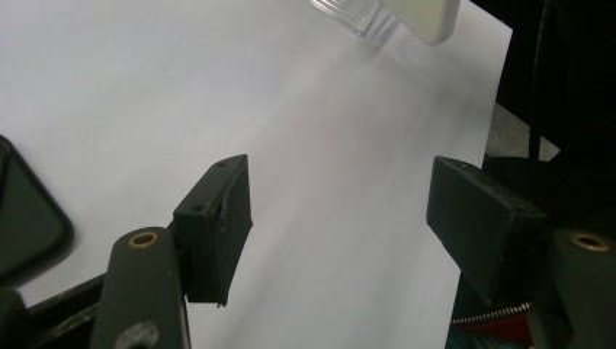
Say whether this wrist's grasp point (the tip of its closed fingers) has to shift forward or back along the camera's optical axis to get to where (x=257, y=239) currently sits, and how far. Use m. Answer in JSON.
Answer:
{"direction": "forward", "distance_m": 0.071}

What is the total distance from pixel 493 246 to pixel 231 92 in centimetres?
19.9

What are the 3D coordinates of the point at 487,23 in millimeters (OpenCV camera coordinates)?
(246, -207, 429)

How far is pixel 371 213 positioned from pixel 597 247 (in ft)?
0.51

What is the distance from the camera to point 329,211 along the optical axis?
0.680ft

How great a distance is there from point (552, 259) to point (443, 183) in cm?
3.8

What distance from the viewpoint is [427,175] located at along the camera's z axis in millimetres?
254

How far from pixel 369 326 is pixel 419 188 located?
0.11 metres

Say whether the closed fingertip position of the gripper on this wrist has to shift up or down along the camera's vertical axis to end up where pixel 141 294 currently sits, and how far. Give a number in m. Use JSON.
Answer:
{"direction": "down", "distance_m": 0.019}

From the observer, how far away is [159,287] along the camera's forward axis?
0.06 metres

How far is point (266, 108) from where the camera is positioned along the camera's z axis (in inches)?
9.19

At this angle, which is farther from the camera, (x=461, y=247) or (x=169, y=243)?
(x=461, y=247)

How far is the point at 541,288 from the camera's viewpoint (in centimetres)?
7.0

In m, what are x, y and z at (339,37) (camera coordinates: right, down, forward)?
(0.030, -0.134, 0.306)

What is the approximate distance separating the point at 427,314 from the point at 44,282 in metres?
0.20

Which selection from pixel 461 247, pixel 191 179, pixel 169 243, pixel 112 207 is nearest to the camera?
pixel 169 243

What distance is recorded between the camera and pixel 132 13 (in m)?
0.24

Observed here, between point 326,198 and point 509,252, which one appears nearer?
point 509,252

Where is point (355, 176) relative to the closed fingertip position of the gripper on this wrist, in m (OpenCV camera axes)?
(0.024, -0.001, 0.118)

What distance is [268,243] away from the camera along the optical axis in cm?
18.4

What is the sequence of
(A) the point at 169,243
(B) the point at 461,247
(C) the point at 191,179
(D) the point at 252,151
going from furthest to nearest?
(D) the point at 252,151
(C) the point at 191,179
(B) the point at 461,247
(A) the point at 169,243

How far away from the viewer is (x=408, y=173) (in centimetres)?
24.8

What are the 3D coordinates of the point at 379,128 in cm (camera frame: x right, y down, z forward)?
(5.9, -3.8, 26.2)

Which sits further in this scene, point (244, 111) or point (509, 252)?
point (244, 111)

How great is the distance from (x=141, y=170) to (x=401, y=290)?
0.17m

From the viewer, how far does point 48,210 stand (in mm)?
147

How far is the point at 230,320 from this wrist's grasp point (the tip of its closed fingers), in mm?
98
